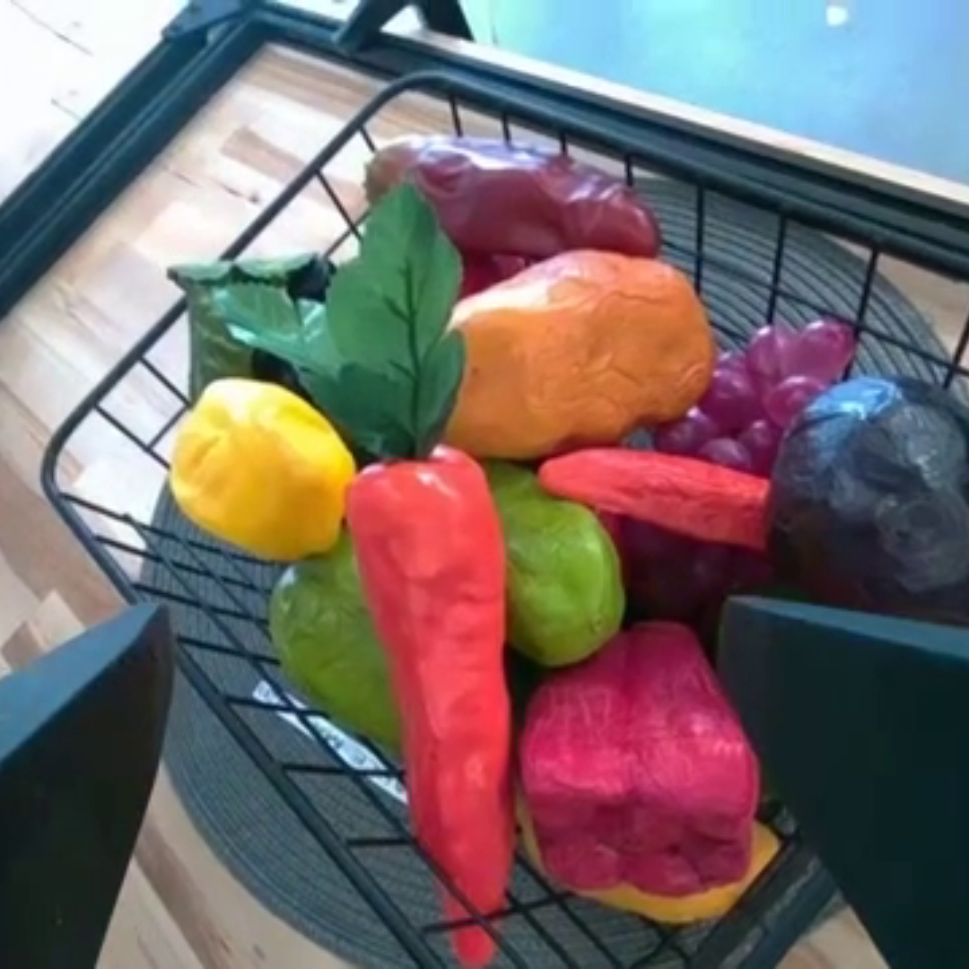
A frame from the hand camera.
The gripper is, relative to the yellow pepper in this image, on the right.
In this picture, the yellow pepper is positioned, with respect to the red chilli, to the left.
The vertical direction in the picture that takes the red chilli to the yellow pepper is up.
